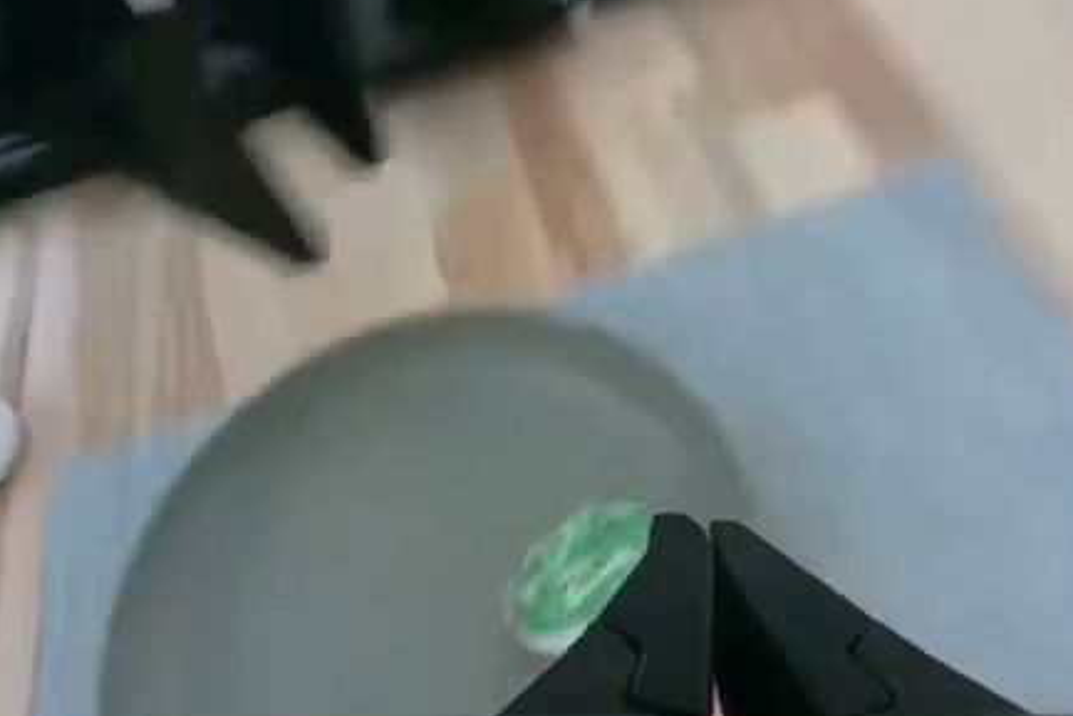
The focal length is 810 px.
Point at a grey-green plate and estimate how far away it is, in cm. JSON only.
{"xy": [360, 506], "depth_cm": 26.0}
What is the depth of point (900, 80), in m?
0.336
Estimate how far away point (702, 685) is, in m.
0.064
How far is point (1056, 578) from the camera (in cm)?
23.0
